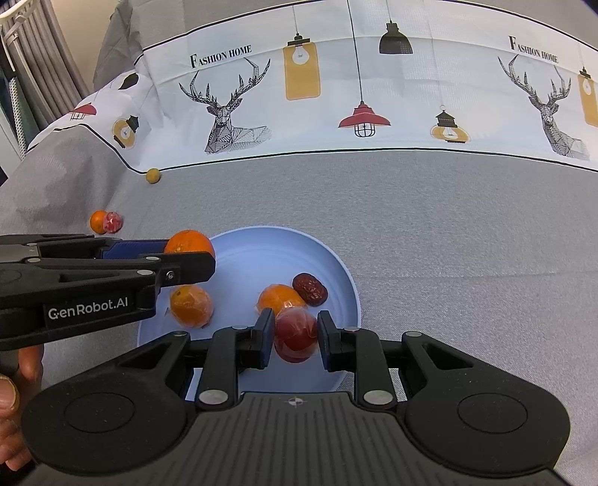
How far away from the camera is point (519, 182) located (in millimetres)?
275

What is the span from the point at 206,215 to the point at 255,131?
190 millimetres

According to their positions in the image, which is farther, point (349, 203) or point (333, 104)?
point (333, 104)

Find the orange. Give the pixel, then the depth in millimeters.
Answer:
(189, 241), 168 millimeters

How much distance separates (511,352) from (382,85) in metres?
0.415

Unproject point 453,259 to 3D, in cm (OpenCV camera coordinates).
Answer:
(14.9, 0.8, 23.5)

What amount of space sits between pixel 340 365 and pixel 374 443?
0.173ft

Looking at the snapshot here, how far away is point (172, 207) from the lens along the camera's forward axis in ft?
1.216

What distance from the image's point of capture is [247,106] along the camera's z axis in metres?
0.447

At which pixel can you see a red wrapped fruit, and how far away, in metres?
[295,333], 0.133 metres

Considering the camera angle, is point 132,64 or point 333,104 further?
point 132,64

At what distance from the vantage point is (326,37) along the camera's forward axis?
1.220ft

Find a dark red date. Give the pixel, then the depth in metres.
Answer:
(309, 289), 0.226 metres

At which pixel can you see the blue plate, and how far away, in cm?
[336, 262], 23.2 cm

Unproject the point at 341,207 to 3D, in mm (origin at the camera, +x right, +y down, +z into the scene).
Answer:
(50, -48, 307)

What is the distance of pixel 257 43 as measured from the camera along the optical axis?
1.324ft

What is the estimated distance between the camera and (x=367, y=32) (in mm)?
351

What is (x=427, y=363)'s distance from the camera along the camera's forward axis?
6.9 centimetres

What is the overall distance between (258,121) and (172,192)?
19.1 centimetres

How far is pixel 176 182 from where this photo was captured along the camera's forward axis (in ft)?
1.344

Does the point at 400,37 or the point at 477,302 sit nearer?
the point at 477,302
